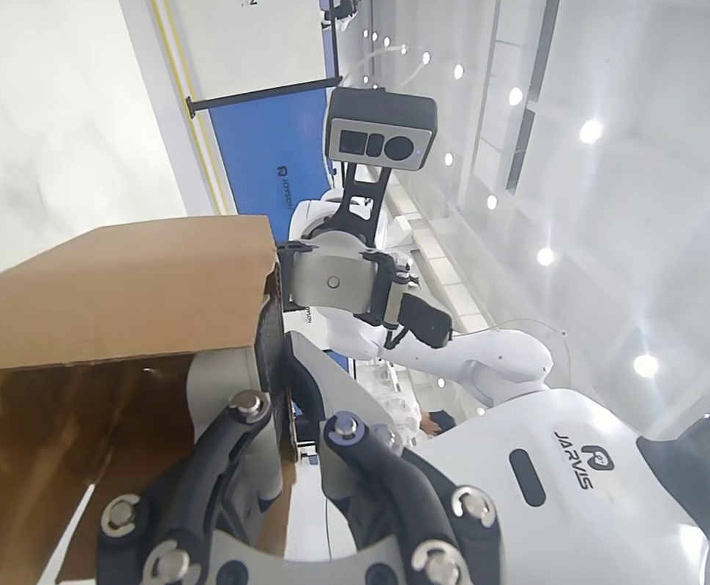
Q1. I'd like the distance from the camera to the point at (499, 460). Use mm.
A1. around 445 mm

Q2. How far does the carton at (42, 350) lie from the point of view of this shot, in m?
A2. around 0.074 m

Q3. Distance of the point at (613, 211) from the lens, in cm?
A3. around 449.0 cm

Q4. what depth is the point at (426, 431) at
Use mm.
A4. around 2678 mm

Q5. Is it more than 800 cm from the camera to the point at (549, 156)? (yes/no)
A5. no

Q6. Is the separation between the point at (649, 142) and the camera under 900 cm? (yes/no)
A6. yes

